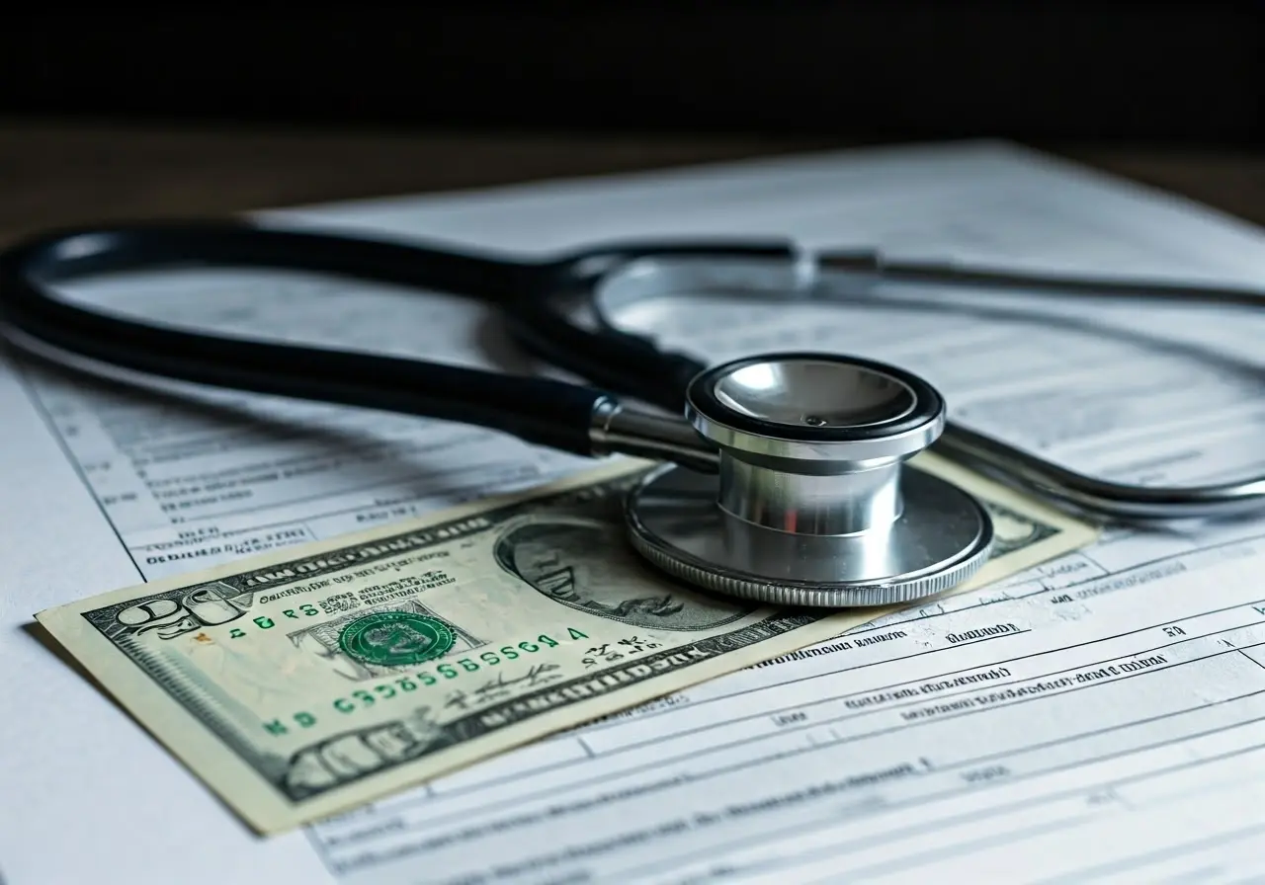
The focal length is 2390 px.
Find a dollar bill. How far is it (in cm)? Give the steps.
Pixel: (446, 644)
Edges: (119, 696), (1091, 529)
Size in pixels = √((1091 - 119)² + (696 - 529)²) = 986 px
Real size ≈ 13.1 cm
Depth = focal length · real size / size in pixels = 2390 · 13.1 / 986 = 31.8 cm
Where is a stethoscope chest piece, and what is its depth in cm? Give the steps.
Pixel: (811, 488)
Edges: (644, 478), (985, 511)
Size in pixels = √((985 - 644)² + (511 - 478)²) = 343 px
Real size ≈ 4.8 cm
Depth = focal length · real size / size in pixels = 2390 · 4.8 / 343 = 33.4 cm
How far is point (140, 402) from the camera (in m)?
0.41
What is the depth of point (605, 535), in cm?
35.2
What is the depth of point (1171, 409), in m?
0.41
